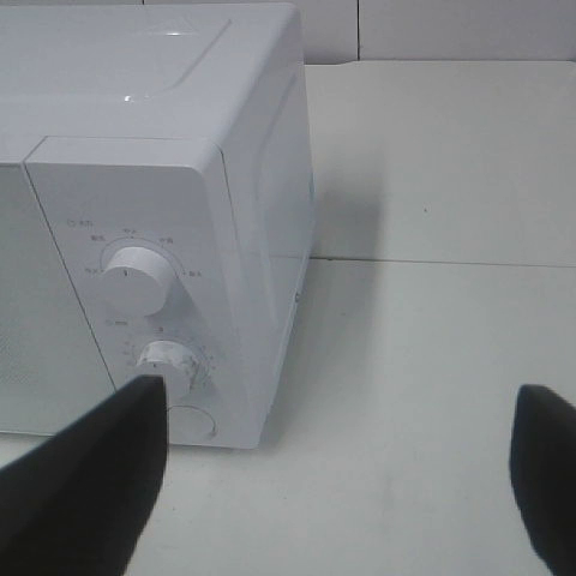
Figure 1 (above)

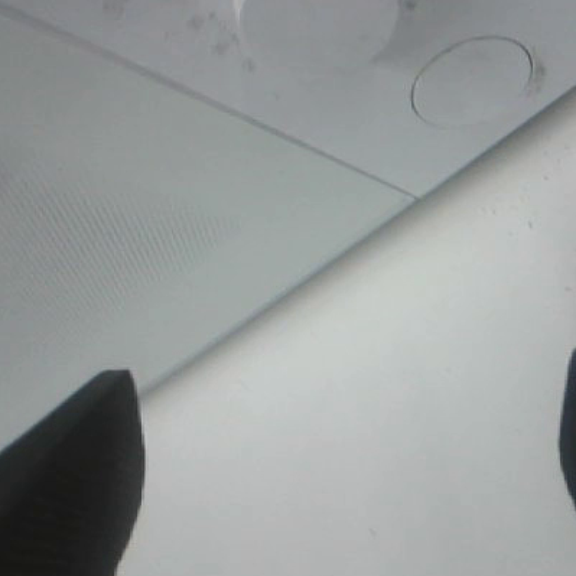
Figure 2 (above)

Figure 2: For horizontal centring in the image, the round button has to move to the left.
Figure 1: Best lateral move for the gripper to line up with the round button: left.
